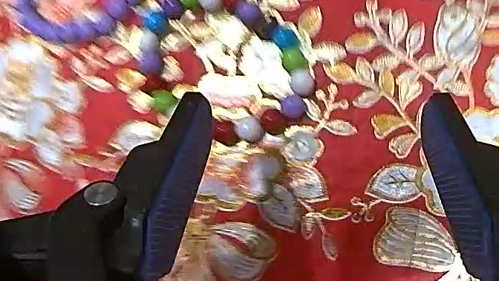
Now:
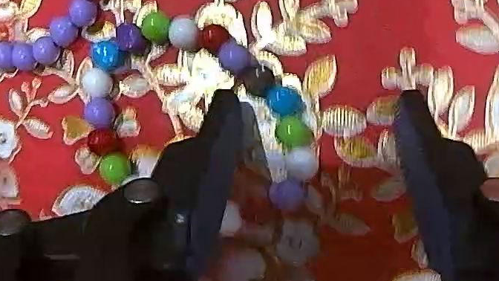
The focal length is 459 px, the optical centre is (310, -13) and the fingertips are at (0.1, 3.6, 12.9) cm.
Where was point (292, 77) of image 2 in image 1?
[290, 24]
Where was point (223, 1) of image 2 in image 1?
out of view
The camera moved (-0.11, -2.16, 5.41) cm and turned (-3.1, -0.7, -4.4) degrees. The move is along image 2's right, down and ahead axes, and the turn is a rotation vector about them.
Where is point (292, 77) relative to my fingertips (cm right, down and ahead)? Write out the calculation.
In image 1: (290, 24)
Lens distortion: small
Corrected for the turn = (290, 24) rotated by (3.1, 0.7, 4.4) degrees = (294, -2)
Shift in y = -2 - 77 = -79 px
Pixels from centre = -2 - (-13) = 11 px
Depth = (focal length * move down - pixels from centre * move ahead) / shift = (459 * (-2.16) - 11 * 5.41) / (-79) = (-991.44 - 59.51) / (-79) = -1050.95 / (-79) = 13.3 cm
Right of the camera = (x - centre x) * depth / focal length = (292 - 310) * 13.3 / 459 = -0.5 cm
Down from the camera = (y - centre y) * depth / focal length = (77 - (-13)) * 13.3 / 459 = 2.6 cm
From the fingertips = (right, down, depth) - fingertips = (-0.5, 2.6, 13.3) - (0.1, 3.6, 12.9) = (-0.6, -1.0, 0.4) cm
Between the fingers? maybe
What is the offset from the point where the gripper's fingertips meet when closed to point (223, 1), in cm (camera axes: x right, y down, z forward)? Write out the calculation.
In image 1: out of view, so can't triangulate
Depth by eye ~ 13.8 cm
Right of the camera = (x - centre x) * depth / focal length = (223 - 310) * 13.8 / 459 = -2.6 cm
Down from the camera = (y - centre y) * depth / focal length = (1 - (-13)) * 13.8 / 459 = 0.4 cm
From the fingertips = (right, down, depth) - fingertips = (-2.6, 0.4, 13.8) - (0.1, 3.6, 12.9) = (-2.7, -3.2, 0.9) cm
Between the fingers? no
